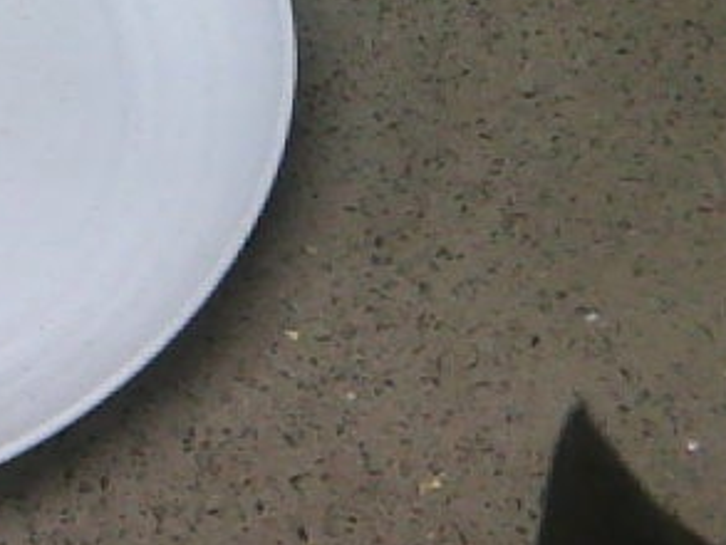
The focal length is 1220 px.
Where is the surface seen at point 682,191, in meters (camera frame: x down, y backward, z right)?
(-0.020, -0.311, 0.077)

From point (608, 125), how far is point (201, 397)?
0.417 ft

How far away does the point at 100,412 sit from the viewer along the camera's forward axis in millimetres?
259

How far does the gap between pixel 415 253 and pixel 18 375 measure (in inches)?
3.84

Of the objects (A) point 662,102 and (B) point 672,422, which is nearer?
(B) point 672,422

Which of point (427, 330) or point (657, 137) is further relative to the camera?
point (657, 137)

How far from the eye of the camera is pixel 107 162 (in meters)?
0.281

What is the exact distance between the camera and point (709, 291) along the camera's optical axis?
11.80 inches

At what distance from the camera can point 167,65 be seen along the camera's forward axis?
0.292 meters

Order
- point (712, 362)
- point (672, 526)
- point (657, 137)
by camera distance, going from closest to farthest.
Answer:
point (672, 526), point (712, 362), point (657, 137)

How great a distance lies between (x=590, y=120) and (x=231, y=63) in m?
0.094

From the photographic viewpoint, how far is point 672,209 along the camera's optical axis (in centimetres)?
30.9

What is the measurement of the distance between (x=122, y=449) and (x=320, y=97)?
10.5 cm

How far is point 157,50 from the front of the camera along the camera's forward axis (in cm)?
29.4

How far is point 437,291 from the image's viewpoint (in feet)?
0.941

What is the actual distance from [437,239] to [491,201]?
0.70 inches

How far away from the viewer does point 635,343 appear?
0.949 ft

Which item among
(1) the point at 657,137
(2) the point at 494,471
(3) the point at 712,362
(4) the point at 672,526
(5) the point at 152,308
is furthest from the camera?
(1) the point at 657,137

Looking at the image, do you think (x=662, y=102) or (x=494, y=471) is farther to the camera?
(x=662, y=102)

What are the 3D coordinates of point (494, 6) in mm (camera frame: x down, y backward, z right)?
(-71, -330, 34)

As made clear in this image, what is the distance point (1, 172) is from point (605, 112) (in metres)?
0.152

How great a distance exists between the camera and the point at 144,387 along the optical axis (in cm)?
26.3

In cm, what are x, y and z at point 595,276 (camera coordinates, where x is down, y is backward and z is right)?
(0.1, -29.6, 5.3)
